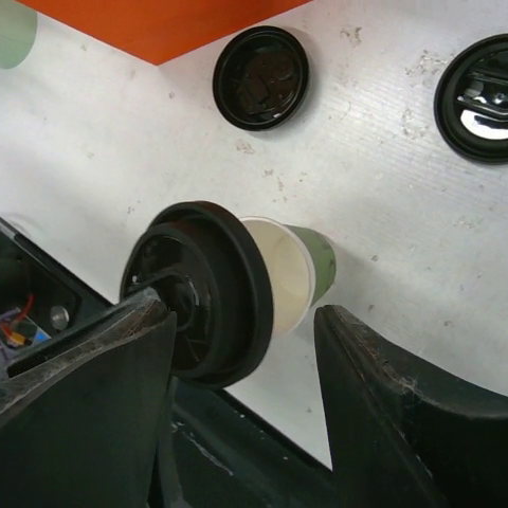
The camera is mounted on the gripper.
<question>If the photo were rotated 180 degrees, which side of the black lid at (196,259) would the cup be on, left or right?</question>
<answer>Left.</answer>
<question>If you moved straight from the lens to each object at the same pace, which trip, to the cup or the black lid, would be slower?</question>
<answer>The cup.</answer>
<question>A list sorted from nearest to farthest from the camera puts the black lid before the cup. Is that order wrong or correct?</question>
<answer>Correct.</answer>
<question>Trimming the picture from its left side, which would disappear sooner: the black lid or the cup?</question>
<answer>The black lid.</answer>
